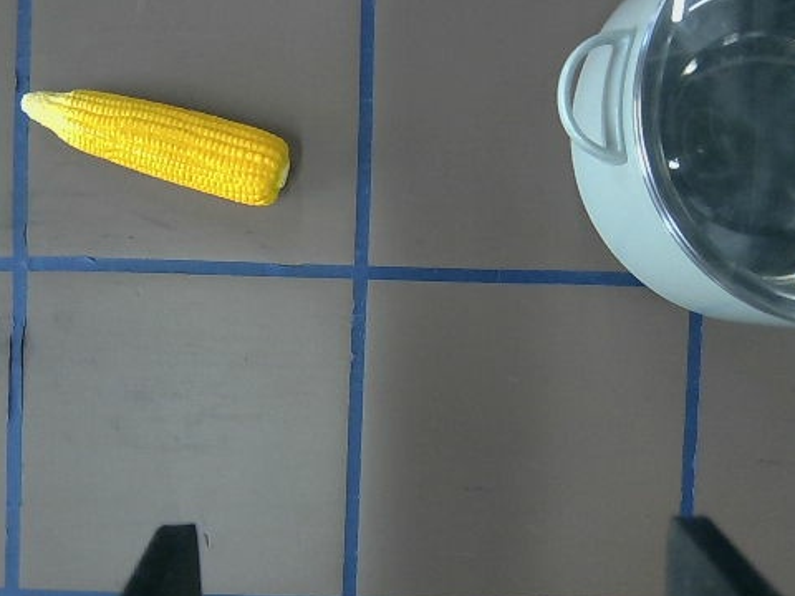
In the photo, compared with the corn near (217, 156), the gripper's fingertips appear lower.
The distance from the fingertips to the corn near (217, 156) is 37.1 cm.
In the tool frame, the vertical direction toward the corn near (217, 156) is up.
